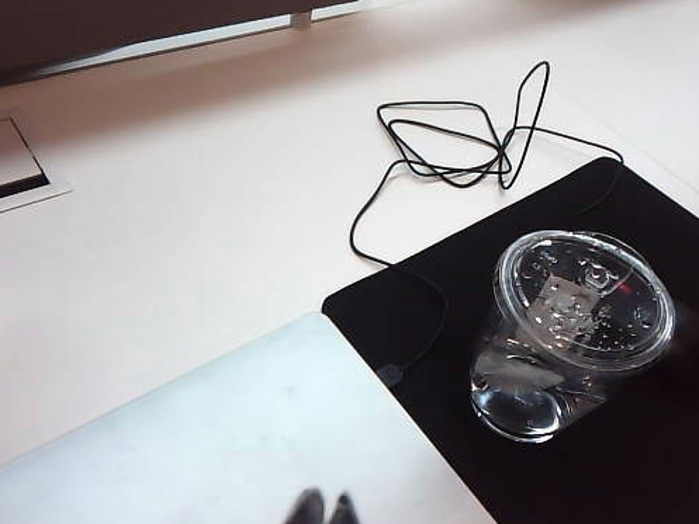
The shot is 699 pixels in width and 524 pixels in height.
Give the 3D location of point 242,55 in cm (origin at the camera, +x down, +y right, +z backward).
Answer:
(-21.8, -11.2, -68.4)

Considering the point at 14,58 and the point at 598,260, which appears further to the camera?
the point at 14,58

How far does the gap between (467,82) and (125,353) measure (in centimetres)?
47.0

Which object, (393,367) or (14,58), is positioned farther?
(14,58)

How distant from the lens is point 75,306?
449 mm

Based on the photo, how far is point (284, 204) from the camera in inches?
21.22

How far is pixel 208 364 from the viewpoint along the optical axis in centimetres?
40.8

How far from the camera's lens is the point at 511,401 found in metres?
0.386

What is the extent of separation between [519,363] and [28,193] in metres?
0.396

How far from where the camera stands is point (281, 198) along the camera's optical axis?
1.784 ft

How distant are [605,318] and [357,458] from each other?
162 millimetres

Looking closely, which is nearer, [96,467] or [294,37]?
[96,467]

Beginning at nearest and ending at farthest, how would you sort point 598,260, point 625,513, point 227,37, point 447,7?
point 598,260, point 625,513, point 227,37, point 447,7

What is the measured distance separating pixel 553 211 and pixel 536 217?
0.065ft

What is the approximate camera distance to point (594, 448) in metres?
0.412

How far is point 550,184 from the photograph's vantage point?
595mm

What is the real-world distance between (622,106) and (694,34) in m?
0.261

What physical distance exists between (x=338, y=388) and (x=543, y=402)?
126mm

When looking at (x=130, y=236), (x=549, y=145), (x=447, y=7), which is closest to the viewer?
(x=130, y=236)

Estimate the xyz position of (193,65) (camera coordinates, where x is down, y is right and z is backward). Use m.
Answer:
(-0.200, -0.157, -0.660)

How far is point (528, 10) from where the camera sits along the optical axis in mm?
843

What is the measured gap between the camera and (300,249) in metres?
0.507

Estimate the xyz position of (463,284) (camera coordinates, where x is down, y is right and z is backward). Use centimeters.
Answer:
(1.8, 9.0, -49.7)
